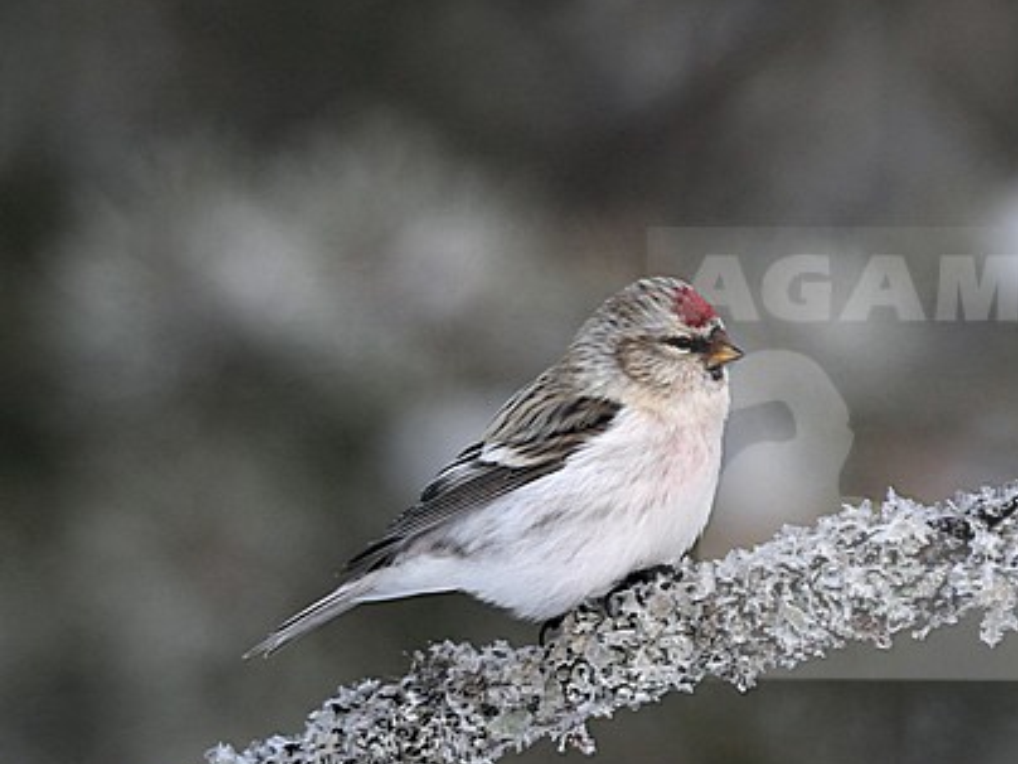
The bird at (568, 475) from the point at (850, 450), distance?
Approx. 11.8 centimetres
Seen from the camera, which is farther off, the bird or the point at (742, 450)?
The point at (742, 450)
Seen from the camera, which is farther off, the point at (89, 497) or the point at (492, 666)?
The point at (89, 497)
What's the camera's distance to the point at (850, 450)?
Approx. 63.2 centimetres
